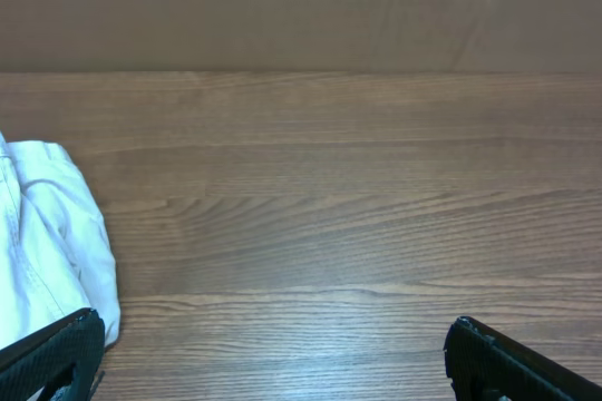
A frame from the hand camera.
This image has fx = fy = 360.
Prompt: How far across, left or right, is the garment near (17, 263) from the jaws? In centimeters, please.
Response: The side offset from the fingertips to the garment near (17, 263) works out to 22.5 cm left.

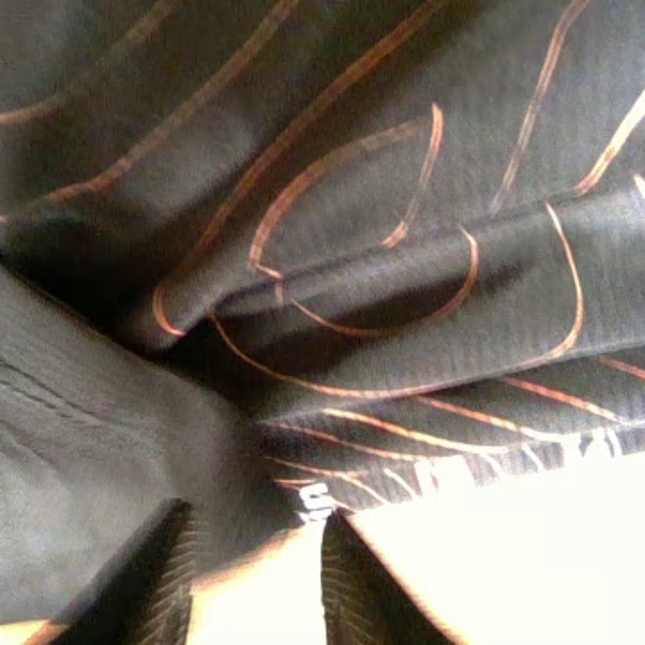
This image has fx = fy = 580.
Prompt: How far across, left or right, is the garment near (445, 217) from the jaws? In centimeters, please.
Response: The side offset from the fingertips to the garment near (445, 217) works out to 3.0 cm right.

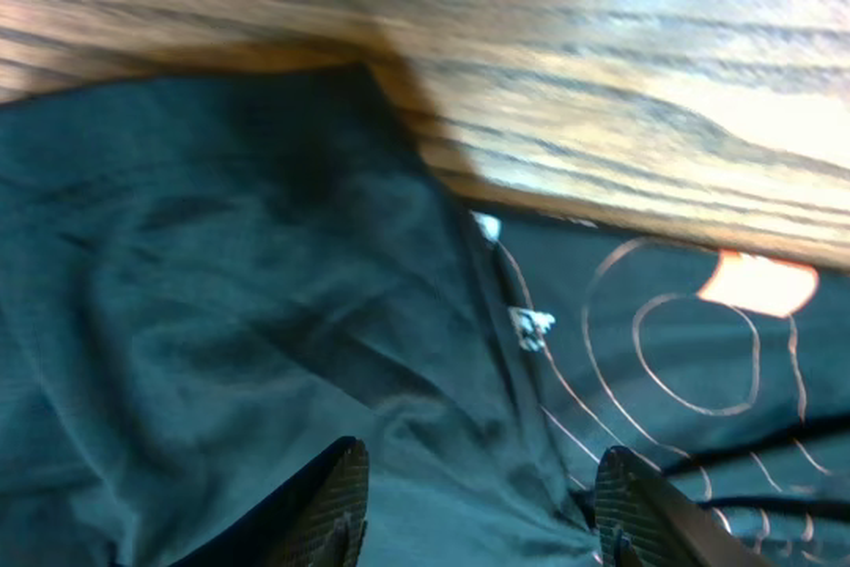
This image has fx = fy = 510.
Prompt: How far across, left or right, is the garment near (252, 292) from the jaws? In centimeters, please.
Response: The side offset from the fingertips to the garment near (252, 292) works out to 5.7 cm left.

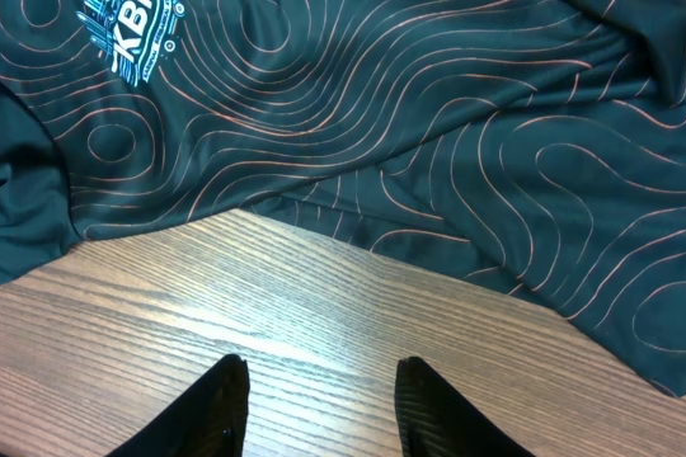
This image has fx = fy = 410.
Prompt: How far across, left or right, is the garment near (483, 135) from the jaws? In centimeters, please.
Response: The side offset from the fingertips to the garment near (483, 135) works out to 9.6 cm right.

